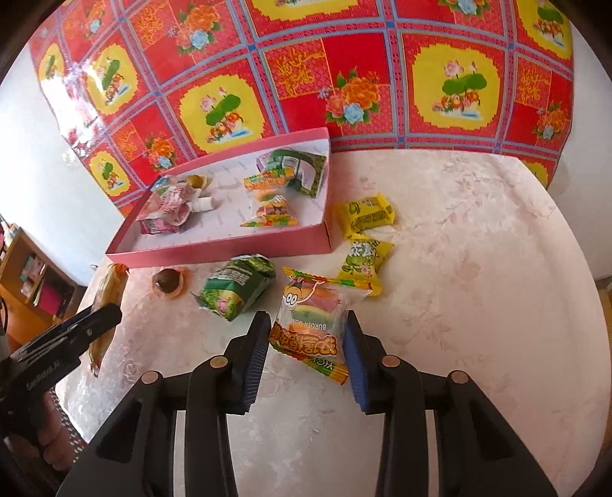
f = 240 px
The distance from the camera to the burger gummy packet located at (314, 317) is 11.1 cm.
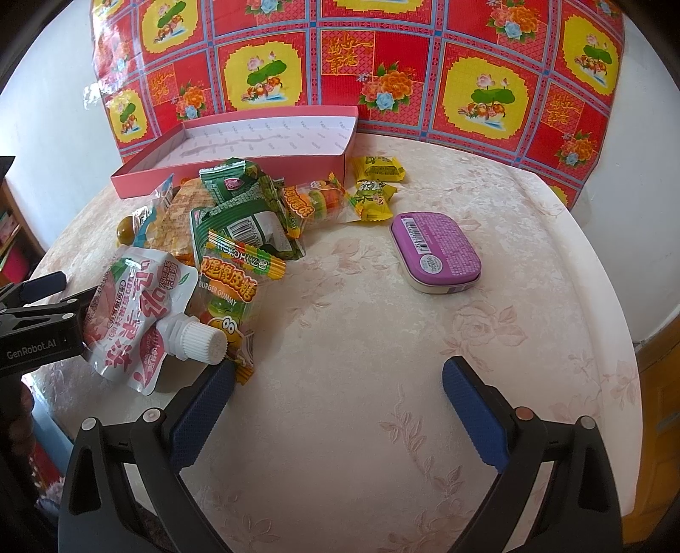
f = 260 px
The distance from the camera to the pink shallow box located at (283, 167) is 19.0 cm.
